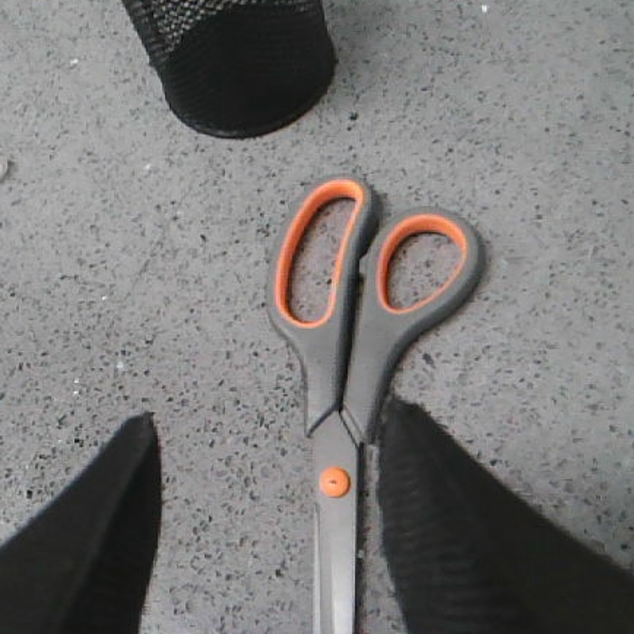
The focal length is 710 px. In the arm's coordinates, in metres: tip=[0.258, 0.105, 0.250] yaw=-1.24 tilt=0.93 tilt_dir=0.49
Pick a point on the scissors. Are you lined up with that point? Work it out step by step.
Scissors: at (351, 348)
Spot straight below the gripper: (368, 581)
Error right in the picture ≈ 0.003 m
Error up in the picture ≈ 0.076 m
Picture right, in the arm's axes = (cos(yaw), sin(yaw)) = (cos(-1.24), sin(-1.24)) = (0.325, -0.946)
Picture up, in the arm's axes = (-sin(yaw), cos(yaw)) = (0.946, 0.325)
Move = error right * picture right + error up * picture up = 0.003 * (0.325, -0.946) + 0.076 * (0.946, 0.325) = (0.073, 0.022) m
Target = tip + move = (0.258, 0.105) + (0.073, 0.022) = (0.331, 0.127) m
Distance to move = sqrt(0.073^2 + 0.022^2) = 0.076 m
Lined up (within 0.02 m)? 0.076 >= 0.02, so no
